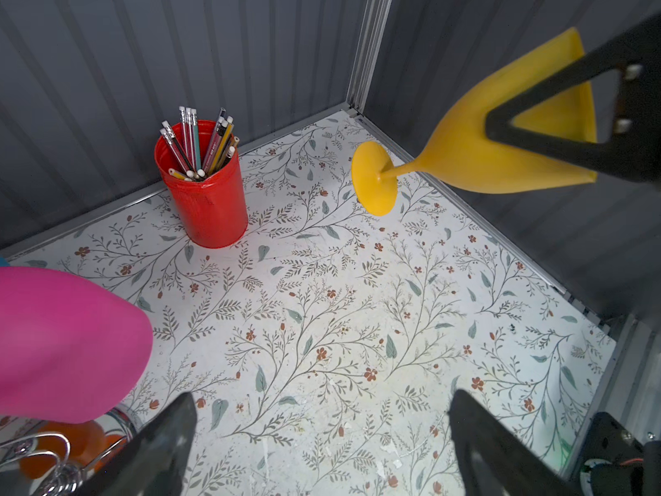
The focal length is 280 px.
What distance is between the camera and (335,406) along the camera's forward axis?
0.38 metres

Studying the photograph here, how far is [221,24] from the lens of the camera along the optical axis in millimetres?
429

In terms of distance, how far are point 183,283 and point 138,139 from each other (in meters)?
0.24

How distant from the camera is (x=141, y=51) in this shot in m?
0.38

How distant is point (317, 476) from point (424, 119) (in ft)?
2.19

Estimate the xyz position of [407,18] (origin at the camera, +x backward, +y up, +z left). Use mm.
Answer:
(-578, 441, -157)

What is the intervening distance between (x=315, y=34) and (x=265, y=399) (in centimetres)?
62.1

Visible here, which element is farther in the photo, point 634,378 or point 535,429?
point 634,378

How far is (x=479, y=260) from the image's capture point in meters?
0.54

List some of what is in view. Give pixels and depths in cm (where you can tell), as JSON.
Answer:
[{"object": "yellow wine glass", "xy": [461, 144]}, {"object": "red cup", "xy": [208, 206], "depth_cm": 37.6}]

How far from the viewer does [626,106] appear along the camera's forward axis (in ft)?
0.45

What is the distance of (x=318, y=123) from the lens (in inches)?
26.16

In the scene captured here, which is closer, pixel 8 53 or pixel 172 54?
pixel 8 53

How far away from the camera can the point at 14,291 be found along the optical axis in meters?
0.14

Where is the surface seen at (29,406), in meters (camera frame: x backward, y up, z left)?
(-0.146, -0.081, 0.164)

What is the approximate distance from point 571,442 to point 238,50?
0.76 m

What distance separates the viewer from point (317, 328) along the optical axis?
42.3cm

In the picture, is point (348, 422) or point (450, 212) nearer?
point (348, 422)
